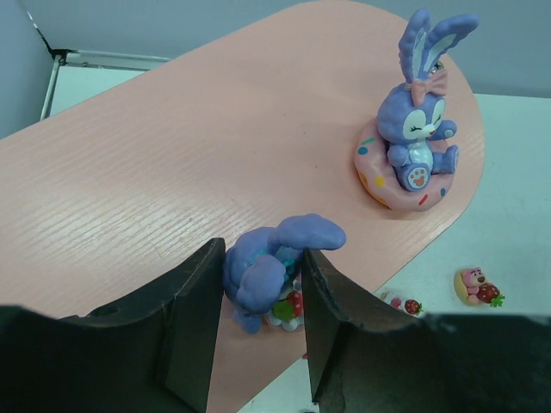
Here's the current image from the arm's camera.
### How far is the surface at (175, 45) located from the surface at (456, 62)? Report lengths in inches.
21.1 inches.

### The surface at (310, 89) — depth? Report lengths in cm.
21.3 centimetres.

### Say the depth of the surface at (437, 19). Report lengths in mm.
558 millimetres.

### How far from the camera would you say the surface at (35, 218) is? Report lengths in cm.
16.4 centimetres.

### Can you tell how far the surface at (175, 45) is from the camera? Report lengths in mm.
612 millimetres.

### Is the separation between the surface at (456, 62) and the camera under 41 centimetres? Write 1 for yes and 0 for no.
0

